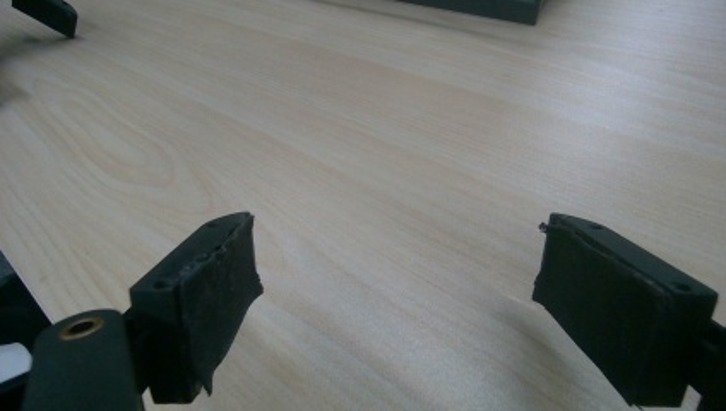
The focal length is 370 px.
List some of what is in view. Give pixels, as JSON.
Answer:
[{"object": "basket", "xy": [478, 7]}]

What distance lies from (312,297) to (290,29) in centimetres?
21.1

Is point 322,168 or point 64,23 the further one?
point 64,23

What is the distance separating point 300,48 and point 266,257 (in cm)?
16.1

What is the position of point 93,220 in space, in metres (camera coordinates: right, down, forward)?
(-0.115, 0.006, 0.157)

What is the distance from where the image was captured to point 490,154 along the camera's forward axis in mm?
158

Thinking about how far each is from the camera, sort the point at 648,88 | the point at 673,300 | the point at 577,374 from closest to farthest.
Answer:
the point at 673,300, the point at 577,374, the point at 648,88

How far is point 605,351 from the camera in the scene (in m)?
0.073

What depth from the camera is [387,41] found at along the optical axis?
0.235 metres

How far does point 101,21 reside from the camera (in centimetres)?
31.4

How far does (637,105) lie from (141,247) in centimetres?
22.4

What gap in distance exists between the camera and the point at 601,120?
0.543 ft

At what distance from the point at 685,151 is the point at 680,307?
0.124 meters

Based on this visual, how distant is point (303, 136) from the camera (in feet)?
0.589

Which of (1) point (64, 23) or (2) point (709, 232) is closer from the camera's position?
(2) point (709, 232)

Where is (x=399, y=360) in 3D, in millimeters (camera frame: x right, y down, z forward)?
(11, 45, 107)

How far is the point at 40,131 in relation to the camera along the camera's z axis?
209 millimetres

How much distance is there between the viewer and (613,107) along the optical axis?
171mm
